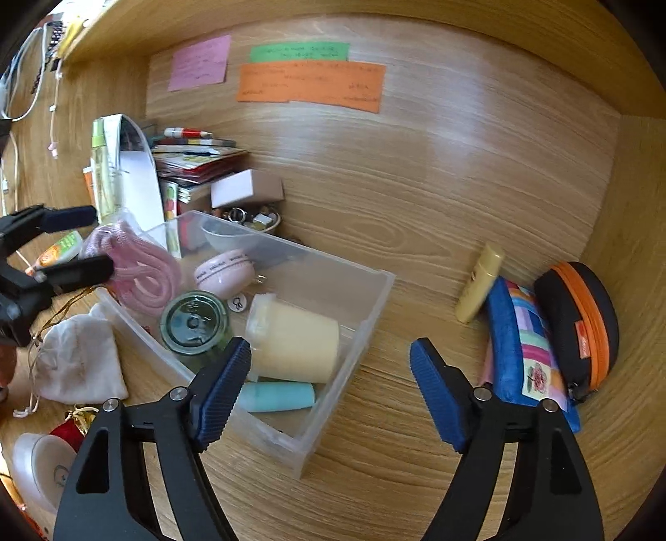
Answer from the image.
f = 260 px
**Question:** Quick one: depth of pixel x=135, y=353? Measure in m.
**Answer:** around 0.189 m

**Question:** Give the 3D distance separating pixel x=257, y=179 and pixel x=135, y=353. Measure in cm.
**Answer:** around 23.8 cm

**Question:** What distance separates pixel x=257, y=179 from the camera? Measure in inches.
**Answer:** around 11.4 in

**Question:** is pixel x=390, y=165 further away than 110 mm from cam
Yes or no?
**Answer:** yes

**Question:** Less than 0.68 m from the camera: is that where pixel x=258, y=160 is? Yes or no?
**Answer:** yes

